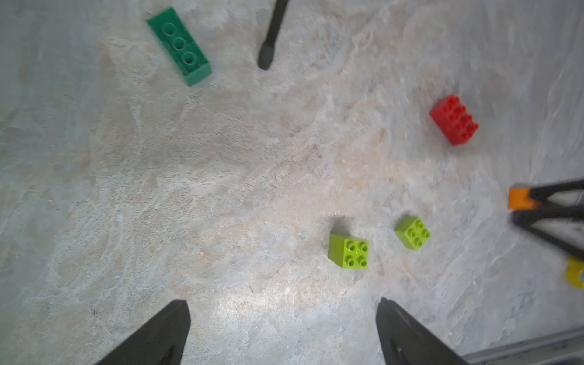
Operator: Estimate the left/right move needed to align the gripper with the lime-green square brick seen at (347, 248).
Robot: right by 0.072 m
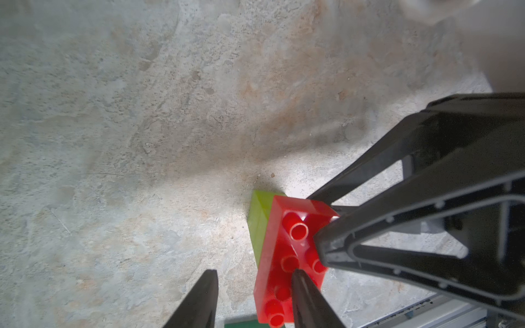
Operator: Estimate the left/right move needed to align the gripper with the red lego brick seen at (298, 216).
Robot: right by 0.020 m
